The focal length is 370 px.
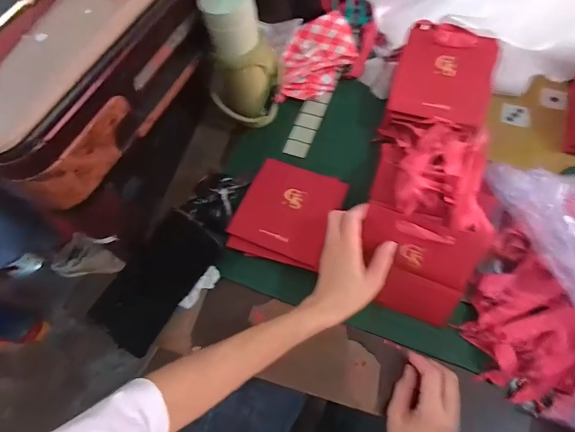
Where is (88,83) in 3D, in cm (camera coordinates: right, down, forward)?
(-20.6, -13.7, 38.4)

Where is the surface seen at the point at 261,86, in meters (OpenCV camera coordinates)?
(-0.041, -0.203, 0.580)

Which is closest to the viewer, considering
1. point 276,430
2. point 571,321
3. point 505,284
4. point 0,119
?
point 0,119

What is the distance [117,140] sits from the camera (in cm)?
44.5

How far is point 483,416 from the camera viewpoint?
18.95 inches

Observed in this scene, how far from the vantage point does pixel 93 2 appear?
41.2 centimetres

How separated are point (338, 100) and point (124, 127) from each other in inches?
14.96

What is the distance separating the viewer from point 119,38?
0.402 metres

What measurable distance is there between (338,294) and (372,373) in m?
0.130

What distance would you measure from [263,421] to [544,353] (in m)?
0.375

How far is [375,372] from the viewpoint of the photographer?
1.537ft

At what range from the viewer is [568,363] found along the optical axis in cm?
41.9

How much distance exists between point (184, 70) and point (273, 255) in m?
0.291

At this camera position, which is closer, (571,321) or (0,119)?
(0,119)

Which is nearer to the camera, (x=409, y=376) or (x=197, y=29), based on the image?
(x=409, y=376)

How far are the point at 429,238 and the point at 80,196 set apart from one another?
16.09 inches

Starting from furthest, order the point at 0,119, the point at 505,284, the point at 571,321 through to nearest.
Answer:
1. the point at 505,284
2. the point at 571,321
3. the point at 0,119

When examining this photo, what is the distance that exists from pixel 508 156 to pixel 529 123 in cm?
6.4

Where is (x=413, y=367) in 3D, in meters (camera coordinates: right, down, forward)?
(0.154, 0.185, 0.451)

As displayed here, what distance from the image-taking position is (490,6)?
668mm

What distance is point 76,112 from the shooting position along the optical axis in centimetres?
38.1

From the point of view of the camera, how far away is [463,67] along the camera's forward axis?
0.562 meters

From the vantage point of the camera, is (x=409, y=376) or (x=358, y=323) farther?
(x=358, y=323)
